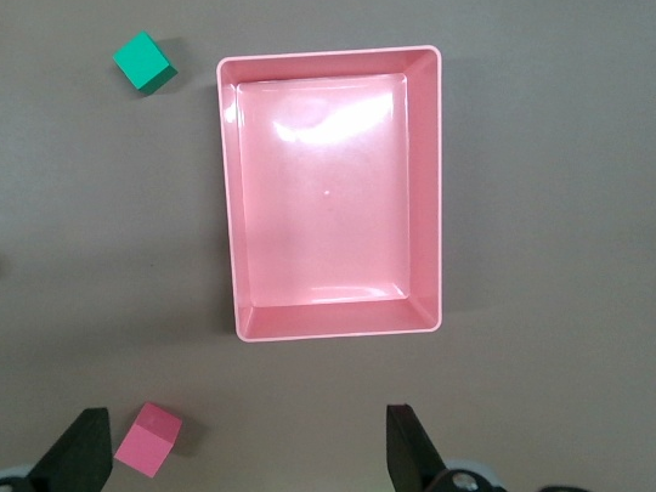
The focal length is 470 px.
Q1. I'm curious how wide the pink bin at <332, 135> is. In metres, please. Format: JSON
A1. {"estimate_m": 0.252}

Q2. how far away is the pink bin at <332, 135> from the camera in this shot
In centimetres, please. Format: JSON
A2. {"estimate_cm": 60.9}

